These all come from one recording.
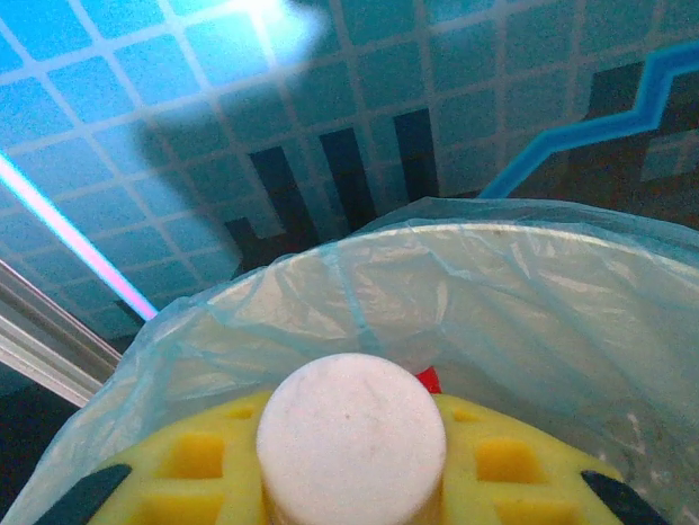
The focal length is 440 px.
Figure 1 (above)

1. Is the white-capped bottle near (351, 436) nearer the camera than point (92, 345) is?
Yes
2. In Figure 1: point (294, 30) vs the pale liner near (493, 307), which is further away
In terms of distance to the camera, between point (294, 30) and the pale liner near (493, 307) the larger belongs to point (294, 30).
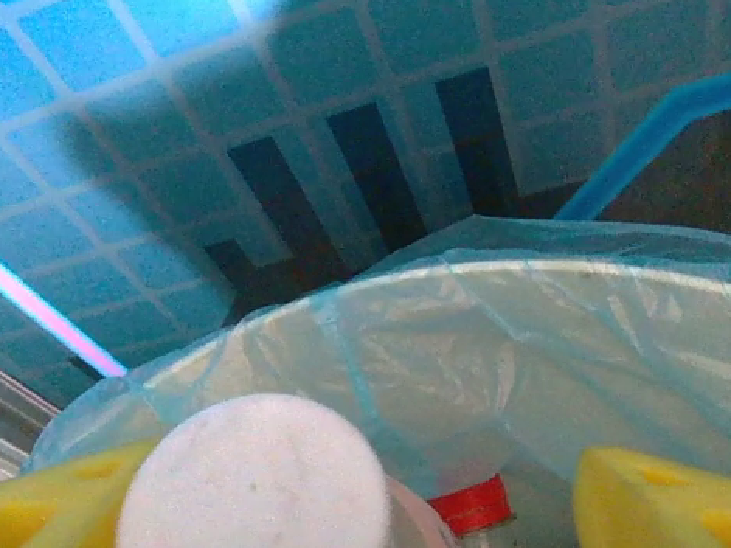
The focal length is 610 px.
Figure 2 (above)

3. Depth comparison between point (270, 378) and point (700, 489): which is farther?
For point (270, 378) versus point (700, 489), the deeper object is point (270, 378).
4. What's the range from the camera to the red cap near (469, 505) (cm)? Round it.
From the lens, the red cap near (469, 505) is about 19 cm away.
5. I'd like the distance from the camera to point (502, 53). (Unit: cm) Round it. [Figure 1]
Point (502, 53) lies at roughly 22 cm from the camera.
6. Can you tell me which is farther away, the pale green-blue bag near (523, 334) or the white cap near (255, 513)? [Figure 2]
Comparing how far the pale green-blue bag near (523, 334) and the white cap near (255, 513) are from the camera, the farther is the pale green-blue bag.
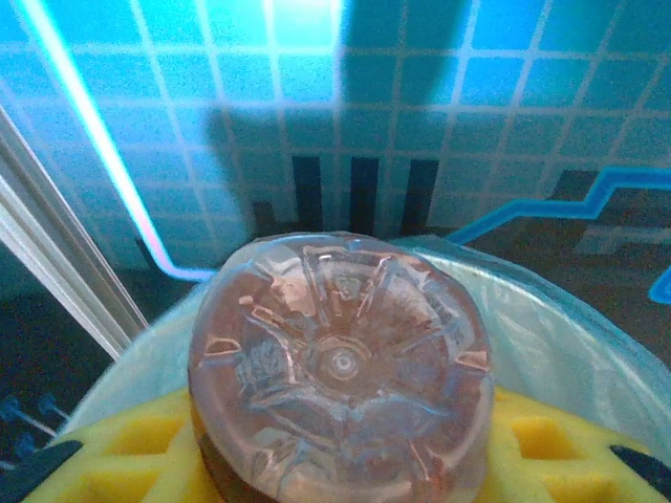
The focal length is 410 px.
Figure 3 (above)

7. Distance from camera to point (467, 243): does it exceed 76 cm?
No
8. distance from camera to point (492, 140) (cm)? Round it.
From the lens, point (492, 140) is about 28 cm away.
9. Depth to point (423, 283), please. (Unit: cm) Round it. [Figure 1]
The camera is separated from point (423, 283) by 17 cm.
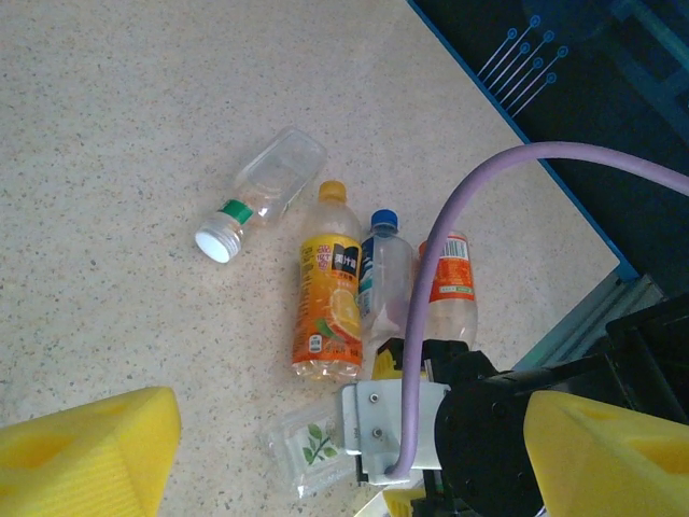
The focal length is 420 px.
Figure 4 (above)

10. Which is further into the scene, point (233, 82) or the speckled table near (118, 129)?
Comparing point (233, 82) with the speckled table near (118, 129), the object at greater depth is point (233, 82).
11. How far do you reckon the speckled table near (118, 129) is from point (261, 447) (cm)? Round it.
The direct distance between the speckled table near (118, 129) and point (261, 447) works out to 34 cm.
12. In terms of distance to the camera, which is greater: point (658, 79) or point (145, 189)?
When point (658, 79) and point (145, 189) are compared by camera distance, the farther is point (658, 79).
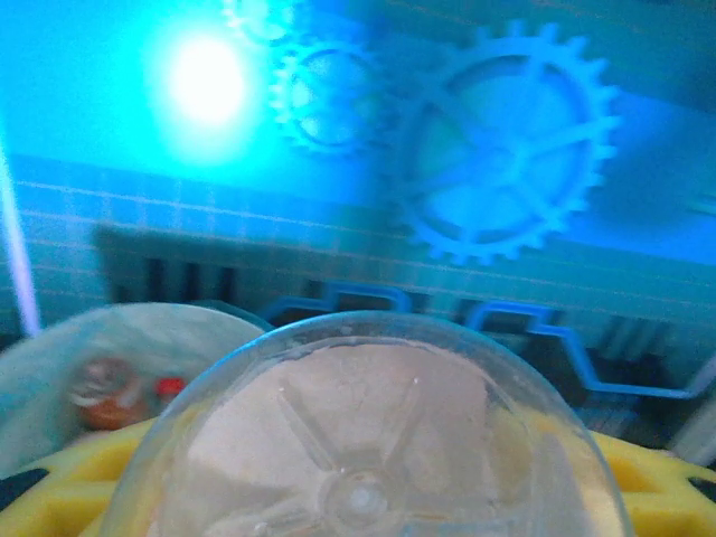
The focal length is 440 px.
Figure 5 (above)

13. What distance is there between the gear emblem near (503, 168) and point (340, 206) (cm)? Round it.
The distance separating the gear emblem near (503, 168) and point (340, 206) is roughly 20 cm.
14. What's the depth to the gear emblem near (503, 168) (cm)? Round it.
The gear emblem near (503, 168) has a depth from the camera of 52 cm.
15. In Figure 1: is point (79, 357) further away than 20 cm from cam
Yes
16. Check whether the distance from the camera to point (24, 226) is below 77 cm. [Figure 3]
Yes
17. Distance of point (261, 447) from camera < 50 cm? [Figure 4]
Yes
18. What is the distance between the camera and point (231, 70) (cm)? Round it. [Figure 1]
From the look of it, point (231, 70) is 22 cm from the camera.
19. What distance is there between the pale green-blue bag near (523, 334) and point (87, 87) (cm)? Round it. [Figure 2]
The direct distance between the pale green-blue bag near (523, 334) and point (87, 87) works out to 18 cm.
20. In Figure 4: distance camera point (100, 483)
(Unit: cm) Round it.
Looking through the camera, point (100, 483) is about 7 cm away.
